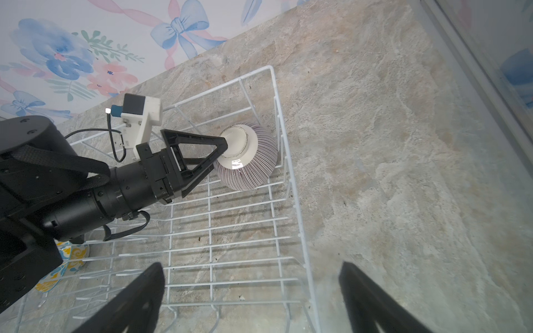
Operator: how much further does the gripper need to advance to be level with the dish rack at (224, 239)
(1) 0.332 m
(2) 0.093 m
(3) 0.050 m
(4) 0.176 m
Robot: 4
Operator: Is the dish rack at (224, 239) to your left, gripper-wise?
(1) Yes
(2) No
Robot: 1
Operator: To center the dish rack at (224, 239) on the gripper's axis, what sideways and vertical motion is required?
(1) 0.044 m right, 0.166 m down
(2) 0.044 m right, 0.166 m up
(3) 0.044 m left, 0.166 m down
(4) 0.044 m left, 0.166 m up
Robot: 3
